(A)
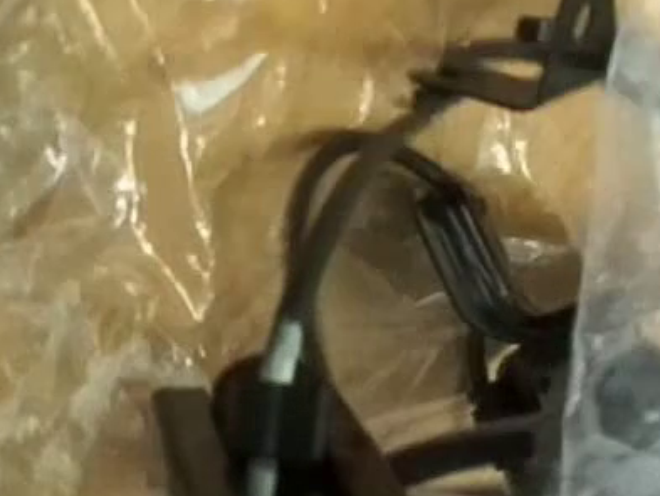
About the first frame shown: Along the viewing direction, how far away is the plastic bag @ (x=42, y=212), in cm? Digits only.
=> 22.2
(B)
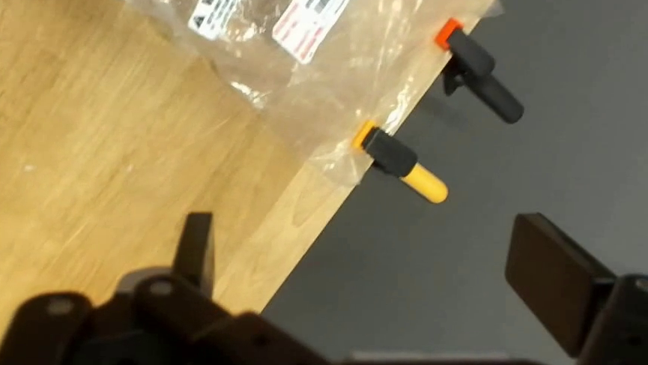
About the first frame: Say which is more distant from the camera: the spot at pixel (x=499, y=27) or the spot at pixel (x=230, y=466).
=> spot at pixel (x=499, y=27)
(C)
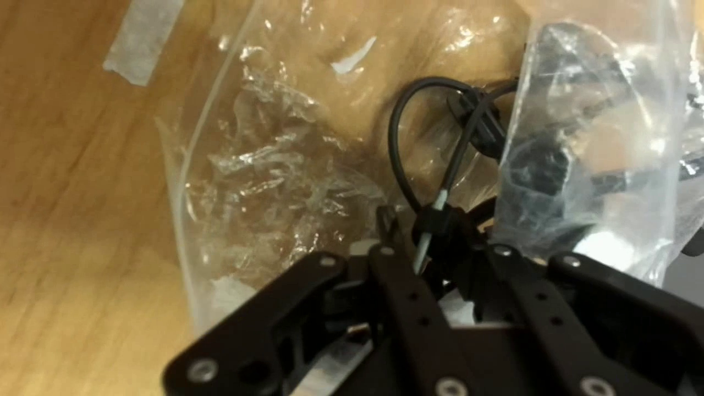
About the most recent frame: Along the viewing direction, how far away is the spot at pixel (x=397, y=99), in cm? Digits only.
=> 18.5
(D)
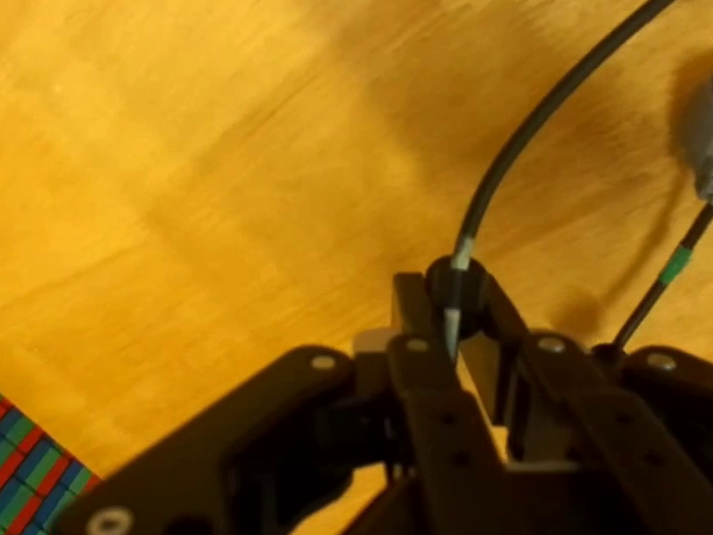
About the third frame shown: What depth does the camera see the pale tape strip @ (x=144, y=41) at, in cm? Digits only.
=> 13.9
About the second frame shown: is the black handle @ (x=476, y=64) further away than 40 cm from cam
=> Yes.
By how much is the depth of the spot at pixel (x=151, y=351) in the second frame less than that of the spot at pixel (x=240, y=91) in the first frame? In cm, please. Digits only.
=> 12.6
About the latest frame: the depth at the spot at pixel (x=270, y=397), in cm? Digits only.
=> 10.8
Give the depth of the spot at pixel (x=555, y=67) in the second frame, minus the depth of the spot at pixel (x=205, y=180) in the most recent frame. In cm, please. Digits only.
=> 80.1
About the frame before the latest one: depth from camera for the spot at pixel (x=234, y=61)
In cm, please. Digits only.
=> 15.3
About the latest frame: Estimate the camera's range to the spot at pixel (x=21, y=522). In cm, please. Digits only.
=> 55.1
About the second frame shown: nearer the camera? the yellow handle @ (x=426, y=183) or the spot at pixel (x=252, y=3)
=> spot at pixel (x=252, y=3)
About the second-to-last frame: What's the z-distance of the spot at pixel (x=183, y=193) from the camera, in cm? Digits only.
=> 16.3
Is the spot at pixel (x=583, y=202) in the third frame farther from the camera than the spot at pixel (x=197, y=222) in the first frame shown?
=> No.
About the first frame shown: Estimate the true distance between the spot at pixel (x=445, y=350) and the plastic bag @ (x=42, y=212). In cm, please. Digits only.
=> 8.5
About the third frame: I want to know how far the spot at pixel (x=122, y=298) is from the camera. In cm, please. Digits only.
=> 16.9
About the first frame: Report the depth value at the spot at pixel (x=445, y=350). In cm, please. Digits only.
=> 25.5
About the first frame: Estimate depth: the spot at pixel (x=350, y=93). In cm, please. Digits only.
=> 24.6
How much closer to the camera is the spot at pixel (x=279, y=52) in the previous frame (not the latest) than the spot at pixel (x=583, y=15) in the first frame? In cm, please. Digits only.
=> 8.8
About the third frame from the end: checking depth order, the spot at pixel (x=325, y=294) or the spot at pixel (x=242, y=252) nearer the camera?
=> spot at pixel (x=242, y=252)
